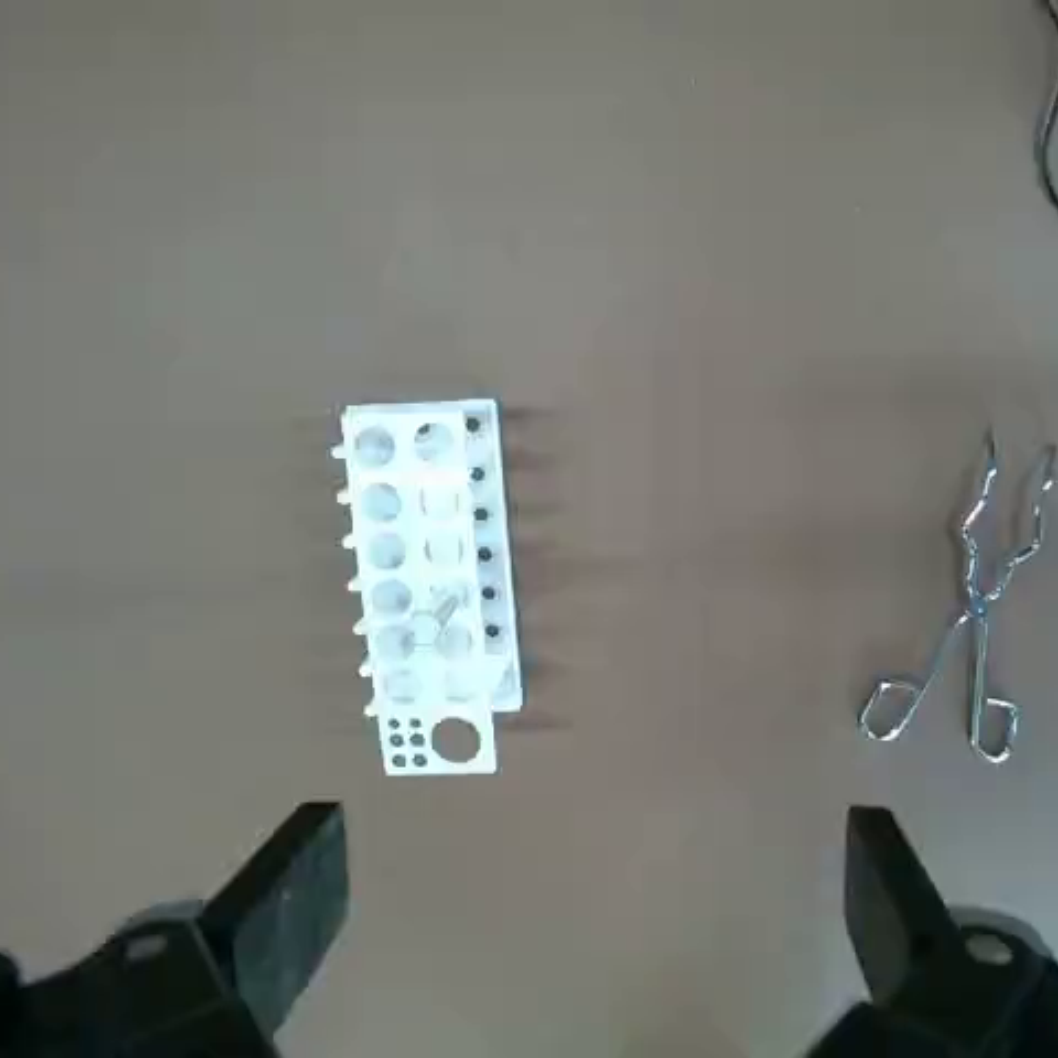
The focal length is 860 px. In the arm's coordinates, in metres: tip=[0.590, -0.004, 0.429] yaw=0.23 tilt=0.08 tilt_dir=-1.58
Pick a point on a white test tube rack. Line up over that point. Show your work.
White test tube rack: pixel (428, 585)
Where the gripper would land: (658, 484)
Error right in the picture ≈ -0.132 m
Error up in the picture ≈ -0.046 m
Picture right, in the arm's axes = (cos(yaw), sin(yaw)) = (cos(0.23), sin(0.23)) = (0.974, 0.228)
Picture up, in the arm's axes = (-sin(yaw), cos(yaw)) = (-0.228, 0.974)
Move = error right · picture right + error up · picture up = -0.132 · (0.974, 0.228) + (-0.046) · (-0.228, 0.974) = (-0.118, -0.075) m
New position = tip + move = (0.590, -0.004) + (-0.118, -0.075) = (0.472, -0.079) m
Length of the move = √((-0.118)² + (-0.075)²) = 0.140 m
Already lined up (within 0.02 m)? 0.140 ≥ 0.02, so no
